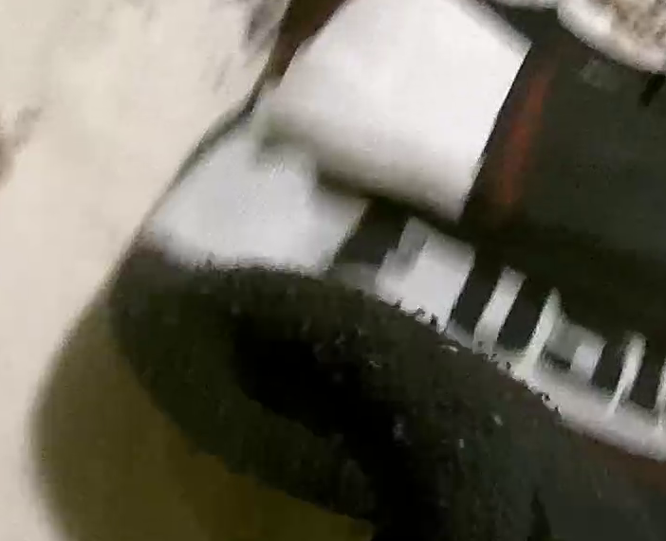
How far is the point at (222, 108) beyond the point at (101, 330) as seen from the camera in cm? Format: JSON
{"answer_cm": 8}
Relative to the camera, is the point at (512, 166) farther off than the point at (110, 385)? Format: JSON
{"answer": true}
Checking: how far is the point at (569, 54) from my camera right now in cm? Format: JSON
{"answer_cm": 46}
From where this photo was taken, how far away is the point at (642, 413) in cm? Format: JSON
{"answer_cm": 31}
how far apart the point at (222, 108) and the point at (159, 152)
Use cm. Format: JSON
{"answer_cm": 5}
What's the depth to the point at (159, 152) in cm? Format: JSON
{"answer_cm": 30}
